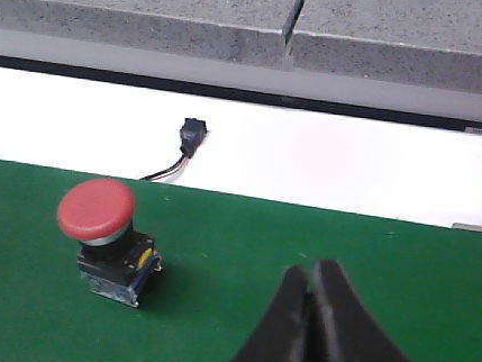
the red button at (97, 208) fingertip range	200 millimetres
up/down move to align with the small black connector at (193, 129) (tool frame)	Down by 86 millimetres
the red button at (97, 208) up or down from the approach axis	Down
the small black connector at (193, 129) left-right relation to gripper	Left
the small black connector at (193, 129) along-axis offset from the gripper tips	389 millimetres
